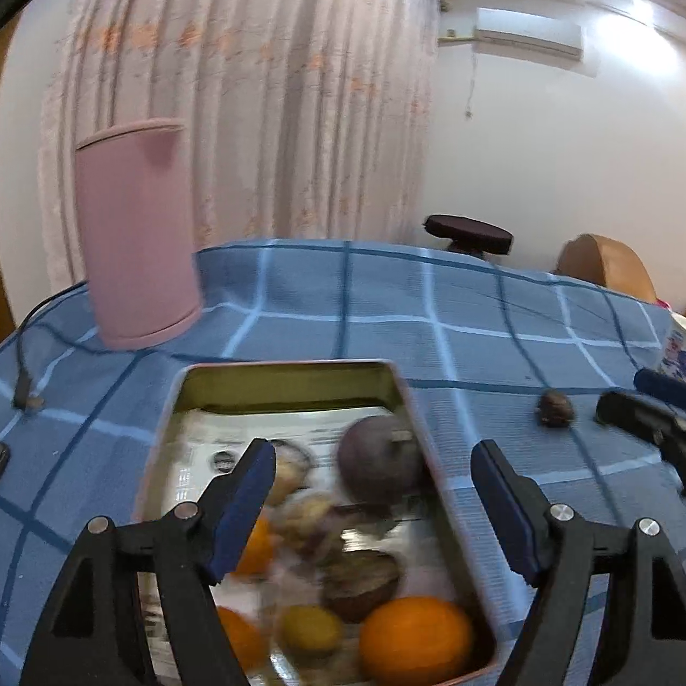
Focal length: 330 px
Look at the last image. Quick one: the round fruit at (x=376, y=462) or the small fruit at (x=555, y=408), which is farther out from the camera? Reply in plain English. Between the small fruit at (x=555, y=408) and the round fruit at (x=376, y=462), the one lying at greater depth is the small fruit.
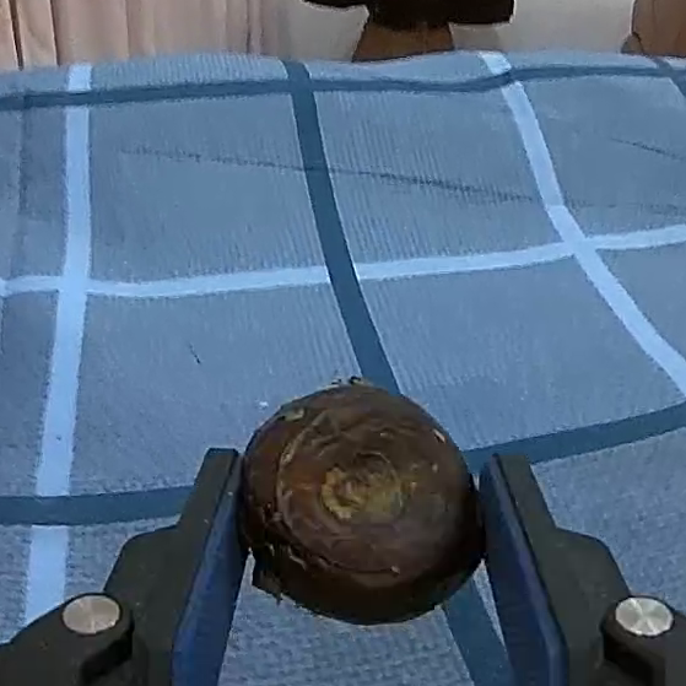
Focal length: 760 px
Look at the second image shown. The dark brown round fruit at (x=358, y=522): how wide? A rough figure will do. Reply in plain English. The breadth of the dark brown round fruit at (x=358, y=522) is about 35 millimeters.
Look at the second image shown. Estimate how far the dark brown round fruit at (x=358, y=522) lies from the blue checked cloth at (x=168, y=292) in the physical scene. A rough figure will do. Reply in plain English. The real-world distance between the blue checked cloth at (x=168, y=292) and the dark brown round fruit at (x=358, y=522) is approximately 193 millimeters.
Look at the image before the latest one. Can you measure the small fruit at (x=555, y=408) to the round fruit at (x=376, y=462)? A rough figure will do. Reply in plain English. The distance of the small fruit at (x=555, y=408) from the round fruit at (x=376, y=462) is about 173 millimeters.
